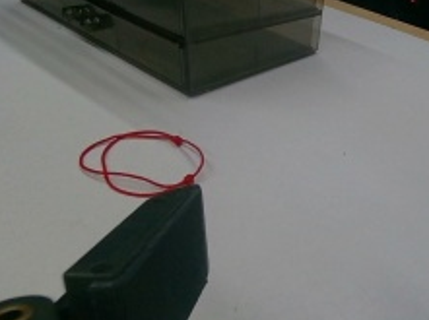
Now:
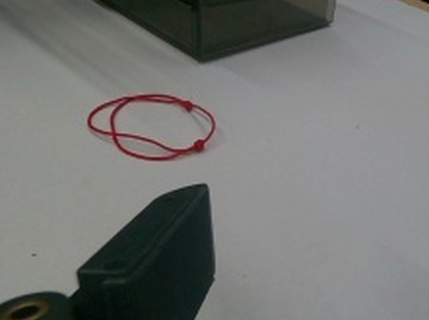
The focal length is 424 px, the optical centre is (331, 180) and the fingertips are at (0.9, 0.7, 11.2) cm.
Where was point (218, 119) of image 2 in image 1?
[207, 152]
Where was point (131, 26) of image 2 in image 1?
[121, 64]
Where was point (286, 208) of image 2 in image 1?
[276, 236]
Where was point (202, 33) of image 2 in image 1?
[190, 69]
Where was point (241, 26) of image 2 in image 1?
[228, 59]
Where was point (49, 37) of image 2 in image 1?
[41, 79]
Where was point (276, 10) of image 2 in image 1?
[262, 41]
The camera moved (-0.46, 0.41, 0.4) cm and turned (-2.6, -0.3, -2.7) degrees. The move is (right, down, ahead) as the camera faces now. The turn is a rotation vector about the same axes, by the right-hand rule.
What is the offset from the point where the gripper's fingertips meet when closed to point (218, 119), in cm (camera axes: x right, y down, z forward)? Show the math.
Same point in image 1: (207, 152)
Lens distortion: small
Corrected for the turn = (207, 152) rotated by (2.6, 0.3, 2.7) degrees = (211, 127)
Shift in y = 127 - 119 = 8 px, too small to triangulate
Depth by eye ≈ 22.6 cm
Right of the camera = (x - centre x) * depth / focal length = (218 - 331) * 22.6 / 424 = -6.0 cm
Down from the camera = (y - centre y) * depth / focal length = (119 - 180) * 22.6 / 424 = -3.3 cm
Offset = (right, down, depth) - fingertips = (-6.0, -3.3, 22.6) - (0.9, 0.7, 11.2) = (-6.9, -4.0, 11.4) cm
Would the fingertips close on that exact spot? no
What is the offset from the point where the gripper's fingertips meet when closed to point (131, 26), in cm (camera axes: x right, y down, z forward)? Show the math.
Same point in image 1: (121, 64)
Lens distortion: small
Corrected for the turn = (121, 64) rotated by (2.6, 0.3, 2.7) degrees = (127, 33)
Shift in y = 33 - 26 = 7 px, too small to triangulate
Depth by eye ≈ 29.0 cm
Right of the camera ≈ -13.8 cm
Down from the camera ≈ -10.7 cm
Offset = (right, down, depth) - fingertips = (-13.8, -10.7, 29.0) - (0.9, 0.7, 11.2) = (-14.7, -11.4, 17.8) cm
Would the fingertips close on that exact spot? no
